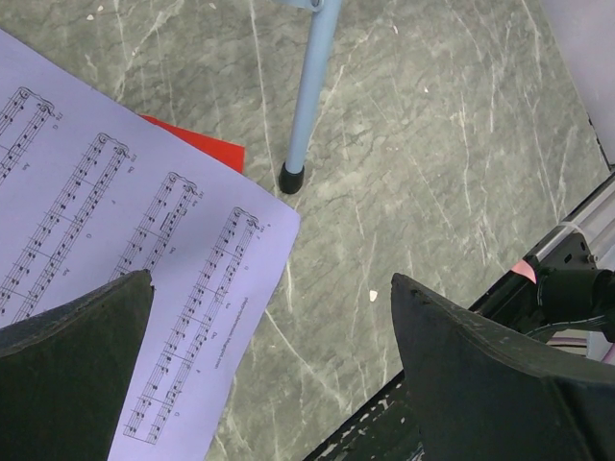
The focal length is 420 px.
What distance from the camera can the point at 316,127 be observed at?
360 mm

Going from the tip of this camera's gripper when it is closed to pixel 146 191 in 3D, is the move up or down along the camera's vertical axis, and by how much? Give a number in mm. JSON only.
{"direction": "up", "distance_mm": 45}

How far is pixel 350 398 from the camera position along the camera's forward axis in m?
0.346

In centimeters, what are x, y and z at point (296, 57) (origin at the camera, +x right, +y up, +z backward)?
(-1.0, 15.0, -35.9)

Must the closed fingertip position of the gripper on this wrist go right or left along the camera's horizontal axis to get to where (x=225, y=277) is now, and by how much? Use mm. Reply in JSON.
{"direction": "left", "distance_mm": 46}

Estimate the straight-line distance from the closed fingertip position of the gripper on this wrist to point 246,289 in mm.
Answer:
162

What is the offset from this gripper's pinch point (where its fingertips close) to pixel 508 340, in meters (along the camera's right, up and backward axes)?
(0.056, -0.005, 0.060)

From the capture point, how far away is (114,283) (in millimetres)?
123

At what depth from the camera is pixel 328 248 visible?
35.2cm

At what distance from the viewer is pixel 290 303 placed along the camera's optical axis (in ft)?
1.081

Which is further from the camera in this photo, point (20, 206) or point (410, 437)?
point (410, 437)

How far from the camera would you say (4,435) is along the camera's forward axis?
0.070m

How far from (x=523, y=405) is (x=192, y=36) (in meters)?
0.330

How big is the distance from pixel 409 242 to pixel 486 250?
0.105 metres

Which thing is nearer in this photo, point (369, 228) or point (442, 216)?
point (369, 228)

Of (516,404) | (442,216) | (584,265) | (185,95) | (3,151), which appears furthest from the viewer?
(584,265)

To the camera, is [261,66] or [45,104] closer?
[45,104]

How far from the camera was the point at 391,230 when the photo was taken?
15.22 inches

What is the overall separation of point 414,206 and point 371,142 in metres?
0.074

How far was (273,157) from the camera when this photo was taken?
337 mm

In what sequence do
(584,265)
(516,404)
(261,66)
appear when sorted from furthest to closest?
(584,265) → (261,66) → (516,404)

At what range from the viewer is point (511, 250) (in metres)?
0.463

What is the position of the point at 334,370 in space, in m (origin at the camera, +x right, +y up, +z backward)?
(0.022, -0.115, -0.342)

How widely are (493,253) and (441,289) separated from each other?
86 millimetres

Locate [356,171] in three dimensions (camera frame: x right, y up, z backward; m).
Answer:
(0.043, 0.053, -0.375)

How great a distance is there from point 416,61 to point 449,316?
38.6 cm

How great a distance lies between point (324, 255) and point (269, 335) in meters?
0.080
